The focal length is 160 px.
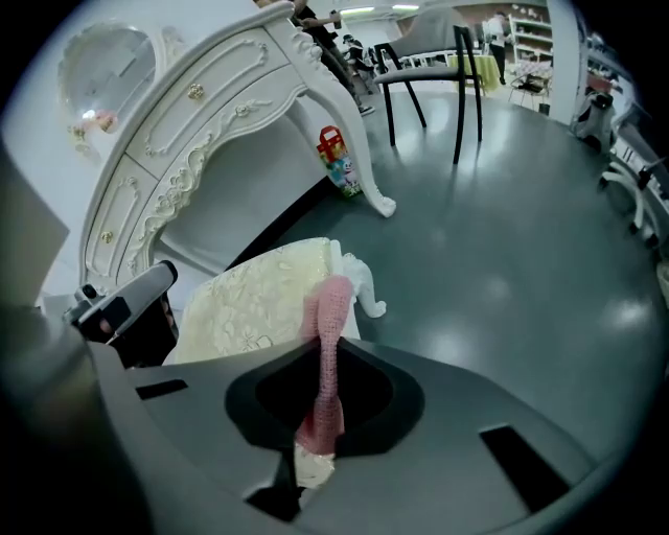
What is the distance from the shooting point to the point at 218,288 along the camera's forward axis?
0.651 ft

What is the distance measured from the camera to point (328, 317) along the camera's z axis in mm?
105

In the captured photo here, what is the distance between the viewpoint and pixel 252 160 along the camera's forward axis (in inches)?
24.16

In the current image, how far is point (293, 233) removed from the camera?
0.88m

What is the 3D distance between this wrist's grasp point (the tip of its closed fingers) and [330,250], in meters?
0.09

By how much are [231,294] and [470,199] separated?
811 mm

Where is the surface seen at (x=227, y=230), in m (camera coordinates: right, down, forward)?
(-0.575, -0.173, 0.767)

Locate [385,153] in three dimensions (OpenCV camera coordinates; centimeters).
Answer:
(34.2, -70.4, 87.4)

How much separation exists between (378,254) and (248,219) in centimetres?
70.2

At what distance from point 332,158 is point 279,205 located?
39.1 centimetres

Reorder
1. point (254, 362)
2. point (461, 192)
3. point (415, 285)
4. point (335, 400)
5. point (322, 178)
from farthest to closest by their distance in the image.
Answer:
point (322, 178), point (461, 192), point (415, 285), point (335, 400), point (254, 362)

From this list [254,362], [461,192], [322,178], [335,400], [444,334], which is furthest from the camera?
[322,178]

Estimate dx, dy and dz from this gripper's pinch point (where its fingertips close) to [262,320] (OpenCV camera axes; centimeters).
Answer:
(-5.7, 0.1, 2.7)

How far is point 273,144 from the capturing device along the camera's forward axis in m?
0.61

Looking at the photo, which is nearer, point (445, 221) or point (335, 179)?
point (445, 221)

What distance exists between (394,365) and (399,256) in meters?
0.52

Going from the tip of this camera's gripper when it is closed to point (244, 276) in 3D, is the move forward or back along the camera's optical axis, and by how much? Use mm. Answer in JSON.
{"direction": "forward", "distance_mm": 74}

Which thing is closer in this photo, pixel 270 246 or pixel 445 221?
pixel 445 221

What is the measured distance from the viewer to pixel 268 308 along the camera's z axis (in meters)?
0.14

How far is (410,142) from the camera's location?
823 millimetres

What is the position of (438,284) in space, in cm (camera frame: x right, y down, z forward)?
(32.6, 7.0, 42.9)

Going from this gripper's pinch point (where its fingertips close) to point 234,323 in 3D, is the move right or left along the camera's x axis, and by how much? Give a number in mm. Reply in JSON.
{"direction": "left", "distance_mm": 98}

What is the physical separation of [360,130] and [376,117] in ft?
4.65

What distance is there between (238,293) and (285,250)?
0.08m

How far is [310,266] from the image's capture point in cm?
14.8

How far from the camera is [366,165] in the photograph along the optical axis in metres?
0.46

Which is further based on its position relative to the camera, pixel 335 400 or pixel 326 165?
pixel 326 165
